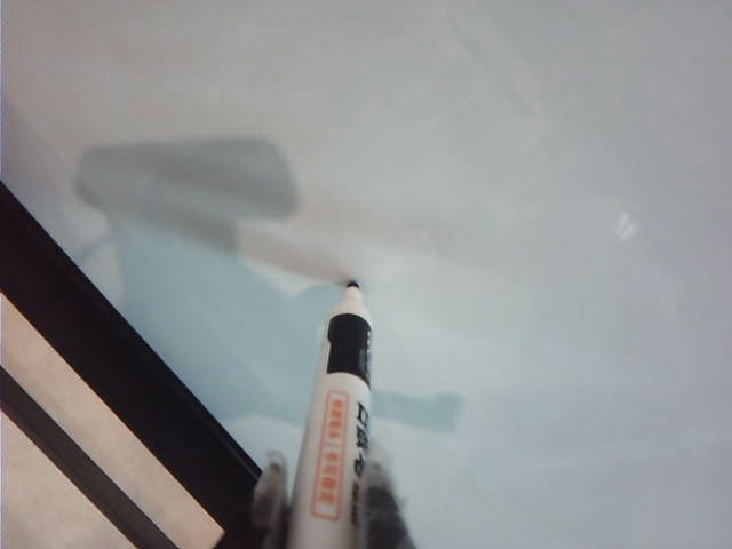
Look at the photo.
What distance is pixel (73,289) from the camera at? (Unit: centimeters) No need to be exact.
29 cm
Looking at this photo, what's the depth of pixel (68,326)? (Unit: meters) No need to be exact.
0.29 m
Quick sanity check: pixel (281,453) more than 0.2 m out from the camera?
yep
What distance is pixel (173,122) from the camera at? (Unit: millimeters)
192 mm
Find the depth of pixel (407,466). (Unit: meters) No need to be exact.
0.23 m
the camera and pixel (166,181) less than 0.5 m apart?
yep
